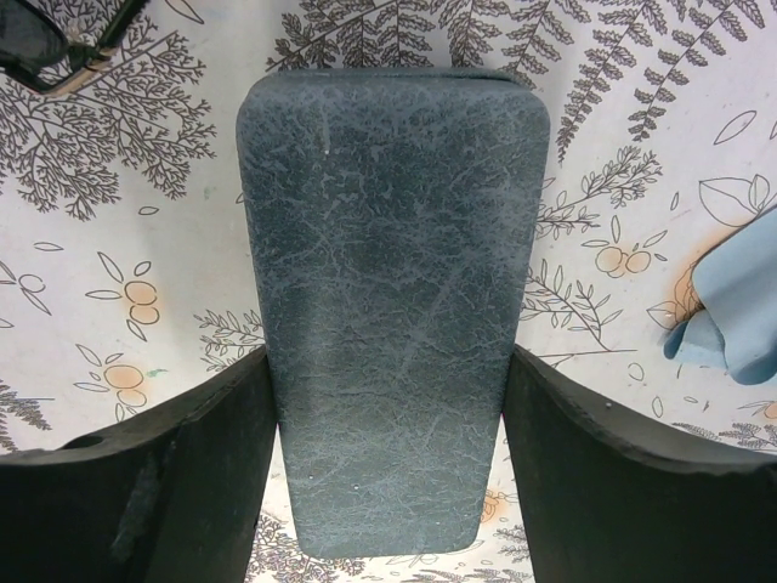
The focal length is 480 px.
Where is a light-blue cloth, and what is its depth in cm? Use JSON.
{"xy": [736, 317], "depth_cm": 15.8}
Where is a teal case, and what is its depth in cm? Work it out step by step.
Position in the image: (389, 304)
Endpoints: (262, 316), (519, 306)
Size in the image = sqrt((519 - 262)^2 + (316 - 306)^2) = 257 px
Real size ≈ 6.4 cm
Depth = focal length * real size / size in the image = 480 * 6.4 / 257 = 12.0 cm
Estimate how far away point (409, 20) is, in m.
0.12
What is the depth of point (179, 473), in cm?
7.8
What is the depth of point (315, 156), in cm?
9.8
